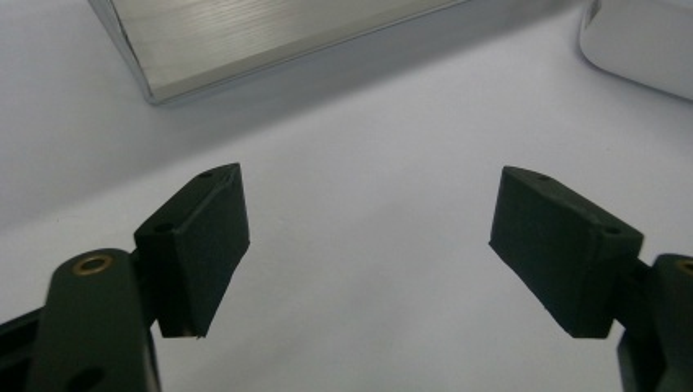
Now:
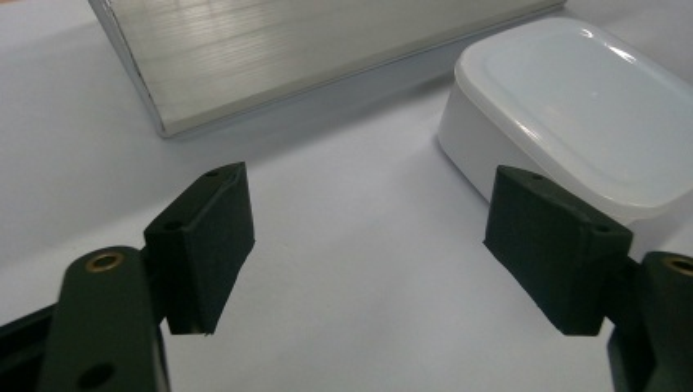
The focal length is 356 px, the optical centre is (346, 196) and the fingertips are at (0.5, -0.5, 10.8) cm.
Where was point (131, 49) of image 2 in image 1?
[116, 8]
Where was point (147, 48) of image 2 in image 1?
[133, 6]
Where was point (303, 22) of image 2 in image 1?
out of view
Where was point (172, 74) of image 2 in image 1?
[160, 34]
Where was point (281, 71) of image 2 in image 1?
[281, 30]
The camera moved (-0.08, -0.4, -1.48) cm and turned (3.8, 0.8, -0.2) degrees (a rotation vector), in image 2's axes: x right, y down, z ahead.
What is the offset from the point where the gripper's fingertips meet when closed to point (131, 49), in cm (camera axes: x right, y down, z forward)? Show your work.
Same point in image 1: (116, 8)
Lens distortion: small
Corrected for the turn = (116, 8) rotated by (-3.8, -0.8, 0.2) degrees = (117, 35)
Shift in x = 117 - 131 = -14 px
Pixels from centre = 117 - 346 = -229 px
Depth = (focal length * move right - pixels from centre * move ahead) / shift = (356 * (-0.08) - (-229) * (-1.48)) / (-14) = (-28.48 - 338.92) / (-14) = -367.4 / (-14) = 26.2 cm
Right of the camera ~ -16.0 cm
Down from the camera ~ -11.0 cm
From the fingertips = (right, down, depth) - fingertips = (-16.0, -11.0, 26.2) - (0.5, -0.5, 10.8) = (-16.5, -10.5, 15.4) cm
Would the fingertips close on that exact spot? no
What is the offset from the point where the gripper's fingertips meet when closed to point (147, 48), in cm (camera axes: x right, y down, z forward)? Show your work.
Same point in image 1: (133, 6)
Lens distortion: small
Corrected for the turn = (133, 6) rotated by (-3.8, -0.8, 0.2) degrees = (134, 33)
Shift in y = 33 - 48 = -15 px
Pixels from centre = 33 - 196 = -163 px
Depth = (focal length * move down - pixels from centre * move ahead) / shift = (356 * (-0.4) - (-163) * (-1.48)) / (-15) = (-142.4 - 241.24) / (-15) = -383.64 / (-15) = 25.6 cm
Right of the camera ~ -14.5 cm
Down from the camera ~ -10.7 cm
From the fingertips = (right, down, depth) - fingertips = (-14.5, -10.7, 25.6) - (0.5, -0.5, 10.8) = (-15.0, -10.2, 14.8) cm
Would the fingertips close on that exact spot? no
